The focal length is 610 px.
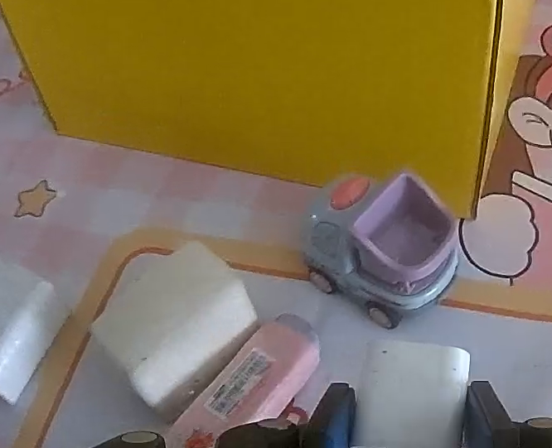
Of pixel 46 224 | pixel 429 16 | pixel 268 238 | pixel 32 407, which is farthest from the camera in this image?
pixel 46 224

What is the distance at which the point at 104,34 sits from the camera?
26.0 centimetres

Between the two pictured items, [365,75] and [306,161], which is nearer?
[365,75]

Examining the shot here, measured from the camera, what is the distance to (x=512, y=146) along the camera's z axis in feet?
0.93

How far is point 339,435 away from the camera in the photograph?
0.356ft

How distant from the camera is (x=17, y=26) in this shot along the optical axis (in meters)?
0.28

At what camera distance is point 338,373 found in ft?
0.73

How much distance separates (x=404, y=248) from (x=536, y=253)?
69 millimetres

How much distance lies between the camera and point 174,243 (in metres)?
0.28

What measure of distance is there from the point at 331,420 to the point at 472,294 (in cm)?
14.2

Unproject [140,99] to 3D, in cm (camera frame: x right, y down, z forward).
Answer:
(-6.6, -5.8, 28.7)

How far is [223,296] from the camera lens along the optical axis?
0.21 meters

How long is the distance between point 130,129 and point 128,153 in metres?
0.02

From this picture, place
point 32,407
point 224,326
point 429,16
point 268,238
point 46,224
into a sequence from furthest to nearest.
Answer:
1. point 46,224
2. point 268,238
3. point 32,407
4. point 224,326
5. point 429,16

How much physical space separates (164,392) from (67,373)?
0.06 m

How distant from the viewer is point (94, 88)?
29.5 cm

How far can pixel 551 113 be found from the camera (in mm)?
294

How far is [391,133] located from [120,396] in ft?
0.48

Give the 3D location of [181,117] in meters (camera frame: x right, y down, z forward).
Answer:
(-0.045, -0.049, 0.284)

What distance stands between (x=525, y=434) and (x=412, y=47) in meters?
0.14

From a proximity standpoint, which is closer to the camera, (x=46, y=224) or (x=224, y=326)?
(x=224, y=326)

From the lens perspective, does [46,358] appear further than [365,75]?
Yes

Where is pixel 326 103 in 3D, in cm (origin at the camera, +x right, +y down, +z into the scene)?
(1.9, -4.7, 23.9)
